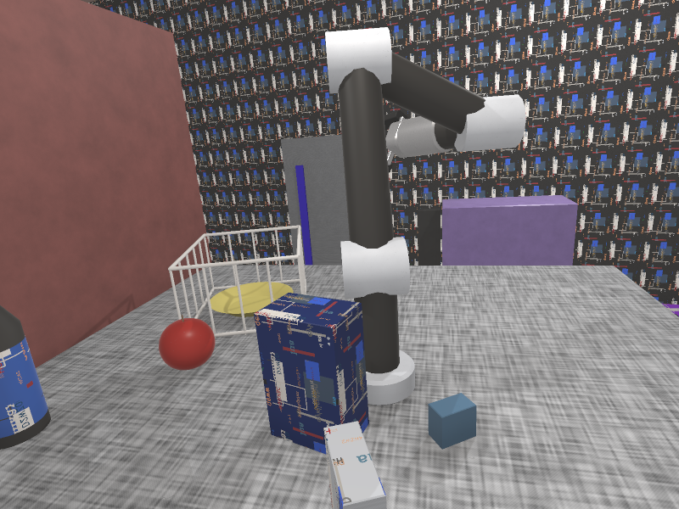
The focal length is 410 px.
In this picture, how far from the camera is the box @ (312, 366)? 16.0 inches
From where the camera sits, does the plate @ (250, 298) lie nearer than the block @ (451, 420)? No
How much larger is the depth of pixel (391, 347) than that of pixel (282, 352)? 3.3 inches
Can you tell how far pixel (314, 293) is from the camera? 34.7 inches
Depth of pixel (216, 305) from the viewer? 32.1 inches
Tell me the distance between the camera and pixel (359, 101). 19.0 inches
What's the camera's distance to pixel (187, 337)? 23.1 inches
